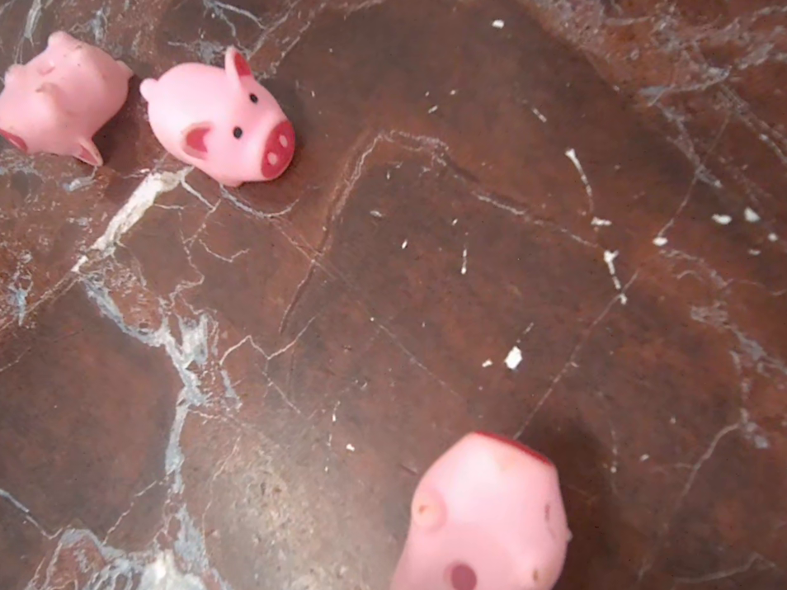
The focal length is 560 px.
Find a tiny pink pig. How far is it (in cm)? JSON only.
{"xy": [63, 96], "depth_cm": 19.0}
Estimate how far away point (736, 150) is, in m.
0.139
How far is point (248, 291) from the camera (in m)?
0.175
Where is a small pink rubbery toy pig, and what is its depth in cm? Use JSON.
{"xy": [217, 117], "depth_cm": 16.4}
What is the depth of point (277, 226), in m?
0.178
